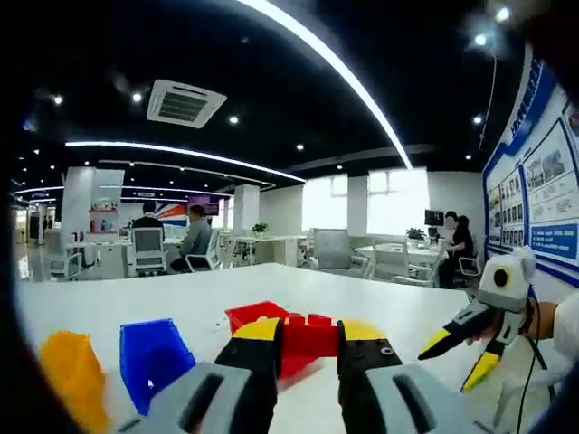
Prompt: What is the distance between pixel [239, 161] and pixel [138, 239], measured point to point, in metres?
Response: 2.890 m

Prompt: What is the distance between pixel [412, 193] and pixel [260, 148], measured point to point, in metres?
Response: 3.667 m

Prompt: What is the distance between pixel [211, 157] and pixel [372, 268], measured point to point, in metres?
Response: 3.662 m

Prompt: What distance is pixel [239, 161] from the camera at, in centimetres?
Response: 395.8 cm

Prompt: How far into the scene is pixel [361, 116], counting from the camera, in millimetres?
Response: 2559 mm

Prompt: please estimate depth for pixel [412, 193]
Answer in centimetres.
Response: 401.4 cm

